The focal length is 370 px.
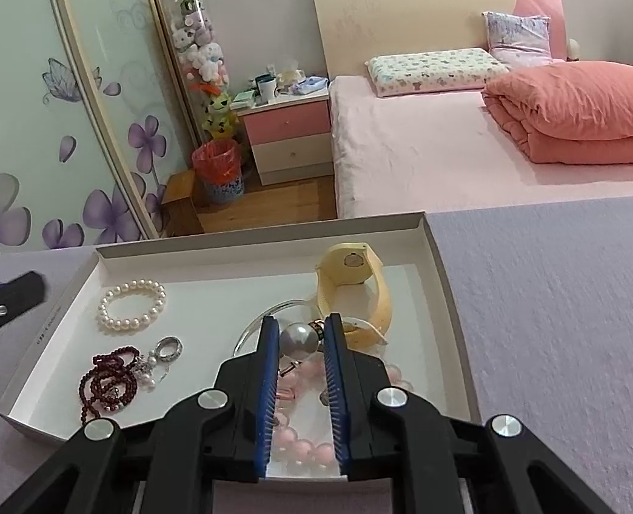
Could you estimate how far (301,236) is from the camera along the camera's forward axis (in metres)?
0.322

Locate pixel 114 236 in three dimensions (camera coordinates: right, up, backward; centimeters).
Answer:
(-83.6, 7.5, -138.9)

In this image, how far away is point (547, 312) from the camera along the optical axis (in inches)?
9.27

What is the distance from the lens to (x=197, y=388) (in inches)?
9.45

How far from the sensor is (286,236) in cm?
32.4

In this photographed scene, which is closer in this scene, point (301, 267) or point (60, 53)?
point (301, 267)

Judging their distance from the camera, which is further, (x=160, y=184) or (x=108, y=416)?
(x=160, y=184)

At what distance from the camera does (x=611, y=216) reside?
0.296 meters

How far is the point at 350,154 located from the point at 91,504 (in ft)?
3.980

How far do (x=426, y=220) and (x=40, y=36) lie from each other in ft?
4.740

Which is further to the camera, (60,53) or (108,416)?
(60,53)

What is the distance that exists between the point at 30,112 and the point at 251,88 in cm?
132.7

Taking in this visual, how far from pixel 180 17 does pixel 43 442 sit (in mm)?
2057

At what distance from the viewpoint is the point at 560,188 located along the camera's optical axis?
0.855 m

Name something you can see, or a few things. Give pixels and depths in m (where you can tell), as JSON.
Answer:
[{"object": "red bin", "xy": [218, 173], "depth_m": 1.841}, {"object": "nightstand", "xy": [285, 131], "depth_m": 1.838}, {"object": "silver ring charm", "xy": [170, 347]}, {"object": "shallow white tray", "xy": [442, 301], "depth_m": 0.240}, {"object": "white pearl bracelet", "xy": [131, 305]}, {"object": "folded quilt", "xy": [588, 110], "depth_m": 0.799}]

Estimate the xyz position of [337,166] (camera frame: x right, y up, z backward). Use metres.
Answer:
(0.071, 0.299, -1.222)

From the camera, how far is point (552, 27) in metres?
1.548

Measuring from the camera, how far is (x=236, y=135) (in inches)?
78.81
